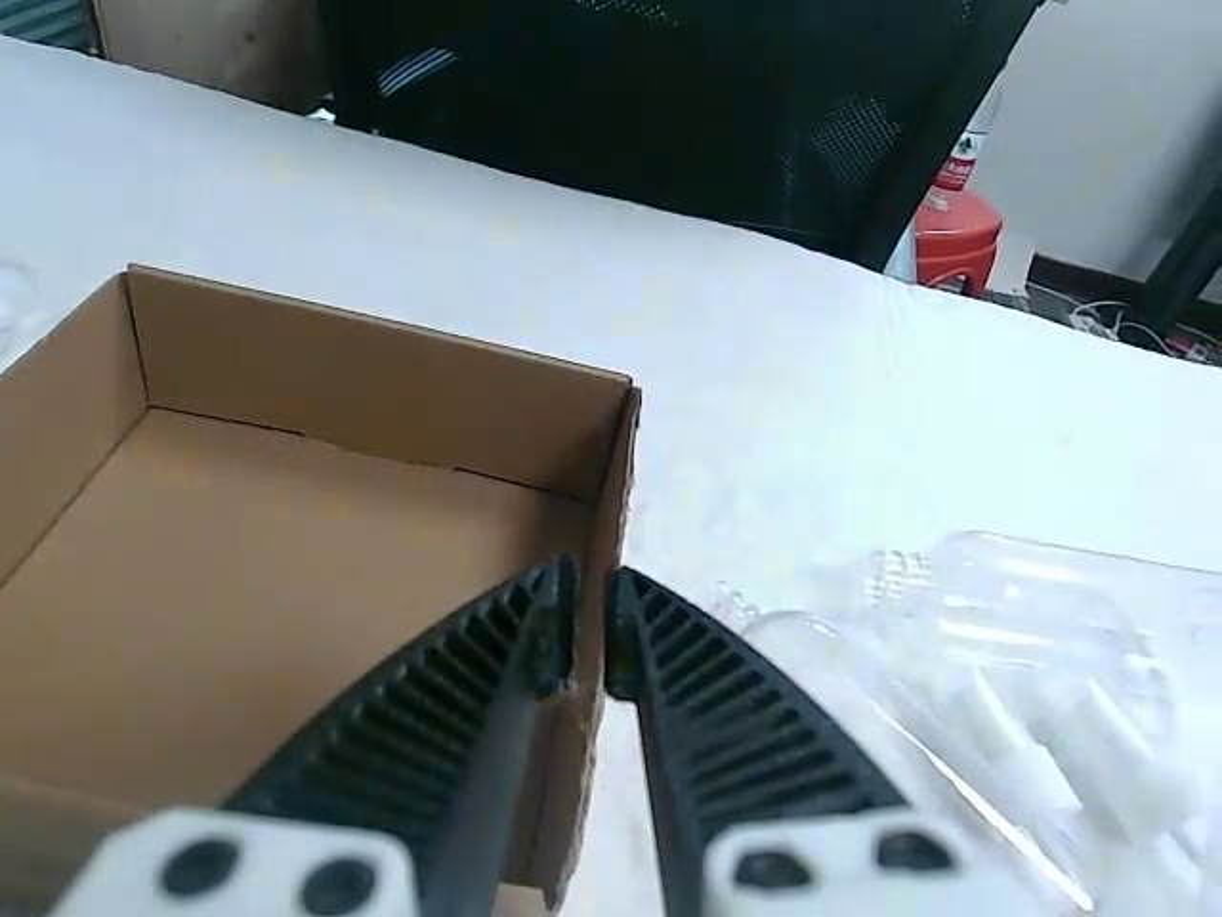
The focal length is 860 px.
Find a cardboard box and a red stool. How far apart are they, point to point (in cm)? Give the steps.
Cardboard box: at (256, 486), depth ≈ 26.0 cm
Red stool: at (957, 220), depth ≈ 132.4 cm
Offset across the image ≈ 71.8 cm
Depth offset = 132.4 - 26.0 = 106.4 cm
Total distance = √(offset across the image² + depth offset²) = √(71.8² + 106.4²) = 128.4 cm
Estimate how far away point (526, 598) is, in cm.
12.7
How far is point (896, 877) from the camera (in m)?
0.07
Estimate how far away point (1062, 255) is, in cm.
214.0
